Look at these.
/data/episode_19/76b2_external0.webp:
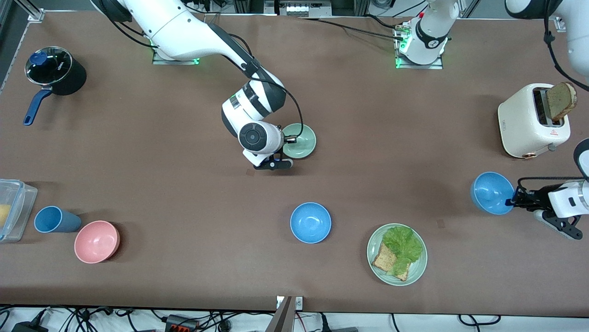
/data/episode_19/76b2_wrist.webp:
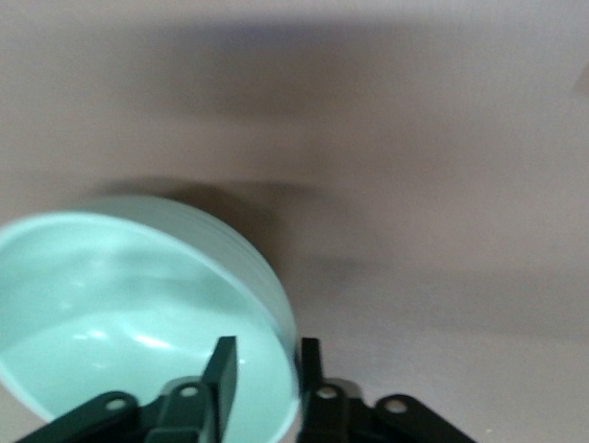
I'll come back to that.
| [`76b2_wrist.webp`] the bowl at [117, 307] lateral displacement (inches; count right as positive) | -3.2 |
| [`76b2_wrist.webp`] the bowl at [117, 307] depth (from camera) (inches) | 8.0 |
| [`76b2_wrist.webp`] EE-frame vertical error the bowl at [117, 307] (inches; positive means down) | -0.3 |
